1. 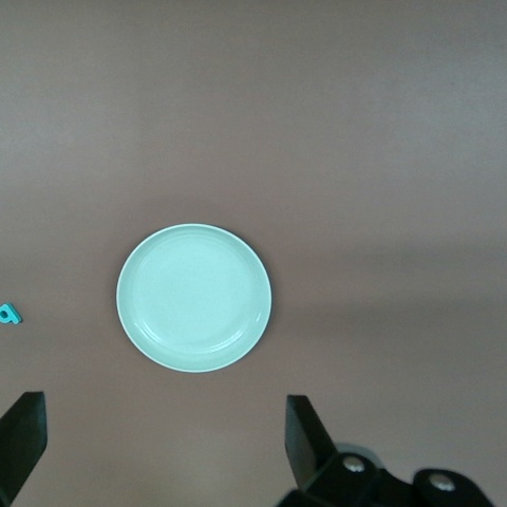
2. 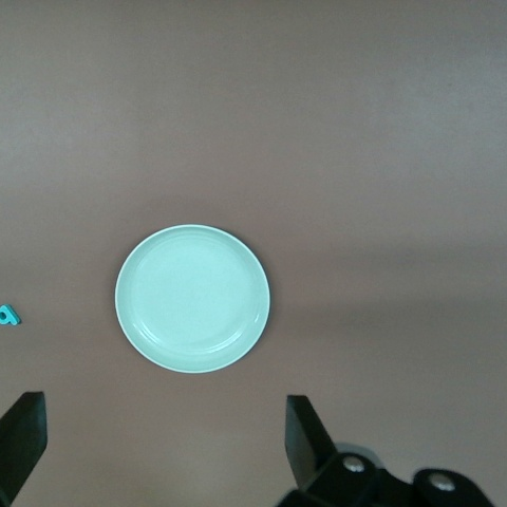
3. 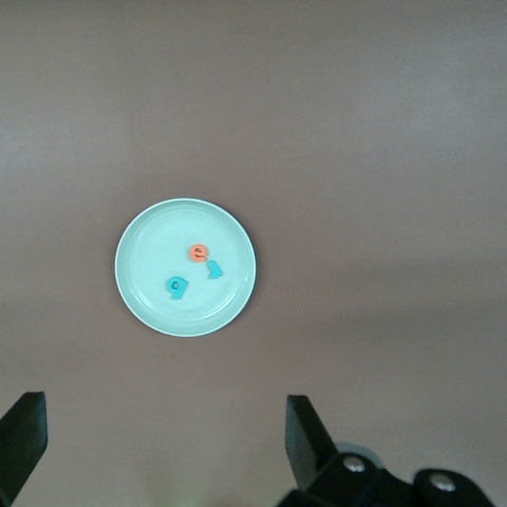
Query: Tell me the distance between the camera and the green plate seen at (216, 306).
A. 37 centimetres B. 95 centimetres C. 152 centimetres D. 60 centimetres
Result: D
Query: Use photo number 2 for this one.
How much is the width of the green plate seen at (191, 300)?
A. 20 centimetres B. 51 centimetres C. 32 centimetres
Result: A
